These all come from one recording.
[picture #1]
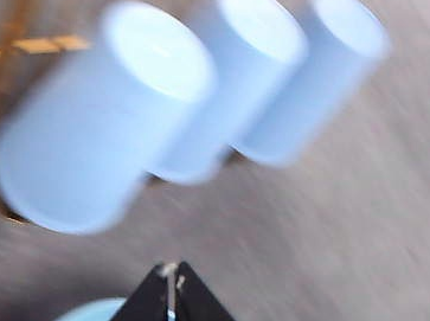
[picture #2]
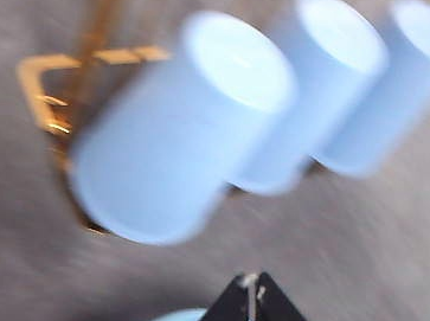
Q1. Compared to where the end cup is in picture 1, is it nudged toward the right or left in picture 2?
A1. Right.

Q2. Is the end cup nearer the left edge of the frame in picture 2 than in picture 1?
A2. No.

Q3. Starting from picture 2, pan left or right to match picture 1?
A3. Right.

